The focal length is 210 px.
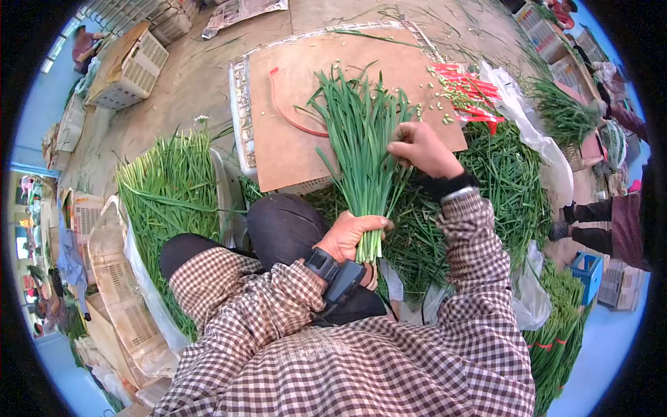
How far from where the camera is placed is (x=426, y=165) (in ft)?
0.924

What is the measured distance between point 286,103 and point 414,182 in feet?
1.402

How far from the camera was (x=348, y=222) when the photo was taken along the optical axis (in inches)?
13.29

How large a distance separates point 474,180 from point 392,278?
1.430ft

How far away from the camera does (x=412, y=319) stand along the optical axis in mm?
724

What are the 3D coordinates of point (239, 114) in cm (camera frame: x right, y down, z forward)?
(-21.6, -23.2, 42.8)

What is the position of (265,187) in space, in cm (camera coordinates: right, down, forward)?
(-13.3, -5.2, 41.1)

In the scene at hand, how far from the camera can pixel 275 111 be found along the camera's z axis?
1.350 ft

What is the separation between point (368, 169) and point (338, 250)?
0.481ft

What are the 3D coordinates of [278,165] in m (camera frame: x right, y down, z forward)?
(-0.108, -0.097, 0.415)

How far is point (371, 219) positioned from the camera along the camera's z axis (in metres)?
0.332

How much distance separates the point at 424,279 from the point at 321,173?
53.9 centimetres

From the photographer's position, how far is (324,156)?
0.400 m

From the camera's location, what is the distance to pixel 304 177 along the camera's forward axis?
1.339ft

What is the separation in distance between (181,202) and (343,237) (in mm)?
424

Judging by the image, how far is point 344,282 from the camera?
300mm

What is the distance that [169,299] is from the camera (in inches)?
17.45
